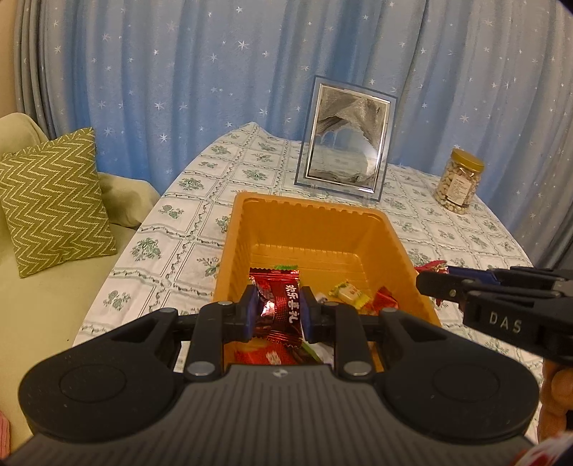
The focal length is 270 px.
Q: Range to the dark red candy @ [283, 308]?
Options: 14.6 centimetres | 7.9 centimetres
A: 14.6 centimetres
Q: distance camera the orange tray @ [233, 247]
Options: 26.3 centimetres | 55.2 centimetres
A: 26.3 centimetres
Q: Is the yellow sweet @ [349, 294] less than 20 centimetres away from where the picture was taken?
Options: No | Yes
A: No
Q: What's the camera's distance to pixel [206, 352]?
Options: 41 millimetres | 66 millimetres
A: 66 millimetres
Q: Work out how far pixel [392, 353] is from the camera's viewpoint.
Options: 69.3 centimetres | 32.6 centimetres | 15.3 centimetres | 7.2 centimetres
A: 7.2 centimetres
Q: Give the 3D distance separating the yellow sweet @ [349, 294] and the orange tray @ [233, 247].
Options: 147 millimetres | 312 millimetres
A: 147 millimetres
